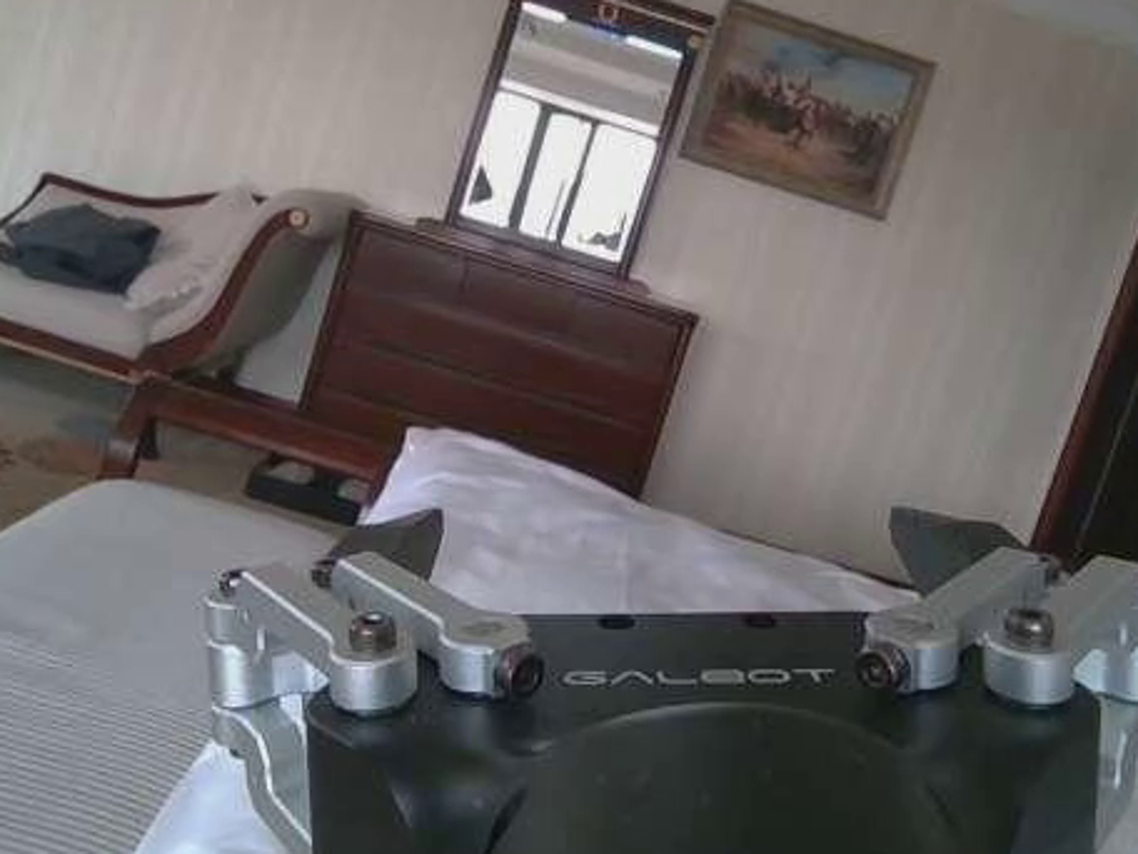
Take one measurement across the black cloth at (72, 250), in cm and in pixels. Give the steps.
Physical size ≈ 24.8 cm
Edge pixels: (67, 282), (81, 206)
Size in the image = √((81 - 67)² + (282 - 206)²) = 77 px
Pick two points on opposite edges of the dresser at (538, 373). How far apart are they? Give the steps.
Physical size ≈ 113.5 cm
Edge pixels: (327, 307), (665, 413)
Size in the image = √((665 - 327)² + (413 - 307)²) = 354 px
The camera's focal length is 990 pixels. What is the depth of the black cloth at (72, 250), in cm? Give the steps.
Distance from the camera = focal length · physical size / size in the image = 990 · 24.8 / 77 = 318.9 cm
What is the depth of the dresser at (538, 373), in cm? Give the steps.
Distance from the camera = focal length · physical size / size in the image = 990 · 113.5 / 354 = 317.4 cm
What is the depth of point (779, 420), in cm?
370.0
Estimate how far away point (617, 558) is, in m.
1.383
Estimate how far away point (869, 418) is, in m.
3.713
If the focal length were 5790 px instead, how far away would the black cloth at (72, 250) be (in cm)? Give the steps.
Distance from the camera = focal length · physical size / size in the image = 5790 · 24.8 / 77 = 1864.8 cm
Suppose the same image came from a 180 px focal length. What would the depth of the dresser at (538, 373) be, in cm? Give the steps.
Distance from the camera = focal length · physical size / size in the image = 180 · 113.5 / 354 = 57.7 cm
